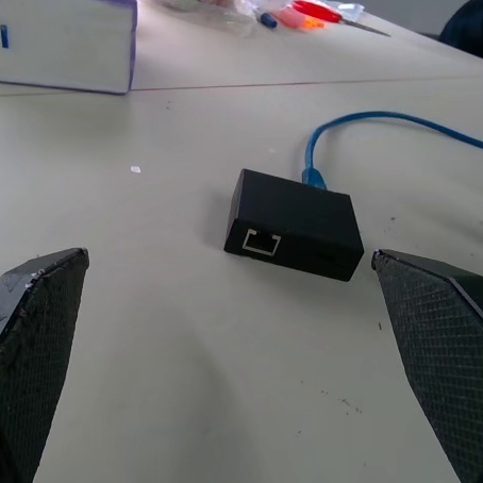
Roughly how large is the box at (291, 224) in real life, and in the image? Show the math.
Actual span ≈ 5.7 cm
Endpoints: (231, 209), (361, 242)
Apparent span = √((361 − 231)² + (242 − 209)²) = 134 px
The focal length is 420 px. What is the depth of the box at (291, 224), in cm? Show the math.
Distance = focal length × actual span / apparent span = 420 × 5.7 / 134 = 17.9 cm
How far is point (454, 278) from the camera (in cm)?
7.4
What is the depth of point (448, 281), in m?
0.07
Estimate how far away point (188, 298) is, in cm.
15.7
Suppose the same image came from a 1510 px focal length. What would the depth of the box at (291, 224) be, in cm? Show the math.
Distance = focal length × actual span / apparent span = 1510 × 5.7 / 134 = 64.2 cm
